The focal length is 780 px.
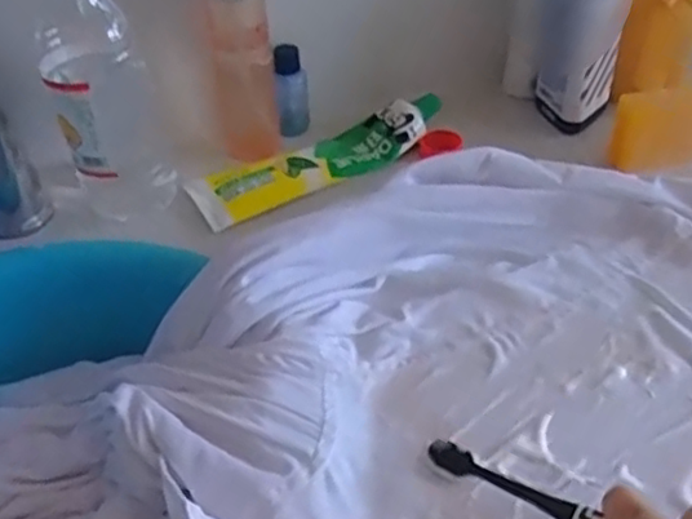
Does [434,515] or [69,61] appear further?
[69,61]

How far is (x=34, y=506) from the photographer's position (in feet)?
1.455

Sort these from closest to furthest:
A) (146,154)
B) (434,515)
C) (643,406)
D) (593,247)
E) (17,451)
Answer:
(434,515) < (643,406) < (17,451) < (593,247) < (146,154)

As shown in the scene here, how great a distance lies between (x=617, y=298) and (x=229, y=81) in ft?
1.037

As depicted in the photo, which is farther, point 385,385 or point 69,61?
point 69,61

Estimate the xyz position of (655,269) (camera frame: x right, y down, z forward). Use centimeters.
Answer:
(19.9, 0.6, 49.8)

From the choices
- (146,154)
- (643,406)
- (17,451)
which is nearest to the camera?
(643,406)

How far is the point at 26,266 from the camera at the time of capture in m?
0.533

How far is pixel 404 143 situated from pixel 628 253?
0.622 feet

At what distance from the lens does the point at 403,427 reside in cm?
41.9

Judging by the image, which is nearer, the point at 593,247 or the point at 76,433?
the point at 76,433

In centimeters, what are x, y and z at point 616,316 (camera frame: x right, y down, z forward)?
(16.5, 3.5, 47.2)

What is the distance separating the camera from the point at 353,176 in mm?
586

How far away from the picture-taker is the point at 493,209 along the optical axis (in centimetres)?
52.9

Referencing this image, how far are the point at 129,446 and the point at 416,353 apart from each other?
0.544ft

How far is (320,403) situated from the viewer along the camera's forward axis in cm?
41.9

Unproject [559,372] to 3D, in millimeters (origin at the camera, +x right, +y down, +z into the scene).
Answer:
(122, 64, 442)

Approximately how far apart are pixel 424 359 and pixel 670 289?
165 mm

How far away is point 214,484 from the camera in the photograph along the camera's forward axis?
0.384 metres

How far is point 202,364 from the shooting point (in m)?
0.447

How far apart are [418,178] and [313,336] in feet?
0.465

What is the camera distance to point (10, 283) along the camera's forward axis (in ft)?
1.744

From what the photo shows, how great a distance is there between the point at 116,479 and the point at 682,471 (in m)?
0.302
